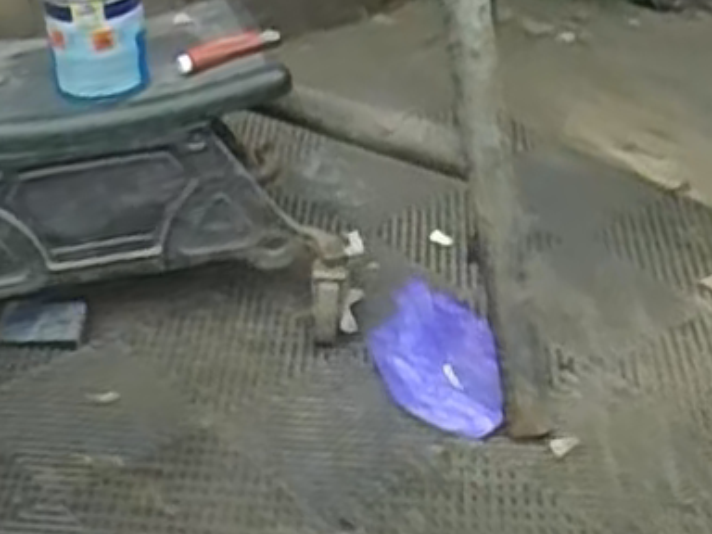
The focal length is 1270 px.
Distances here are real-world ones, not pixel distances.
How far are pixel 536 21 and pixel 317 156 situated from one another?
24.49 inches

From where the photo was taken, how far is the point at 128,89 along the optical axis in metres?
1.36

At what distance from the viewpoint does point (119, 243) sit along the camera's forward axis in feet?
4.63

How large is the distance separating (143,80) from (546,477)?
1.956ft

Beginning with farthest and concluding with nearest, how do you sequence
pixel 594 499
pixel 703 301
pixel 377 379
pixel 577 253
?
pixel 577 253 > pixel 703 301 > pixel 377 379 > pixel 594 499

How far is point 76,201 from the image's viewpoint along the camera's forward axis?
1380 millimetres

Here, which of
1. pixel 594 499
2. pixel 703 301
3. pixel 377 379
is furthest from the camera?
pixel 703 301

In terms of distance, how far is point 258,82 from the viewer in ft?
4.61

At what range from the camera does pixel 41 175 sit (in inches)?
52.86

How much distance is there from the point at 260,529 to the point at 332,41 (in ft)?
4.14

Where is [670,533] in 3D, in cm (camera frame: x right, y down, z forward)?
(30.3, 26.1, 129.0)

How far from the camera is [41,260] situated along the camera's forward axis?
1.40 m

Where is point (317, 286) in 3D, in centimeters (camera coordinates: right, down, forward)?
(-4.7, 2.3, 151.9)

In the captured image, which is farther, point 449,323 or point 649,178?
point 649,178

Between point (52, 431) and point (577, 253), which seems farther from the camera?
point (577, 253)

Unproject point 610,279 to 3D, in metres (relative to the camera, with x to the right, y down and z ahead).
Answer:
(0.331, 0.018, 1.758)

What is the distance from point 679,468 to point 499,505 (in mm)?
195

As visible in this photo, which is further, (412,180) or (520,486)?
(412,180)

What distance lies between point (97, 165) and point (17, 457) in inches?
13.02

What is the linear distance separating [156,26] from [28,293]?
352 mm

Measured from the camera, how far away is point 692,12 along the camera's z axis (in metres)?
2.36

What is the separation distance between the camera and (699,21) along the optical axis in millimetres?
2333

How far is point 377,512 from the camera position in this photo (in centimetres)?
131.2
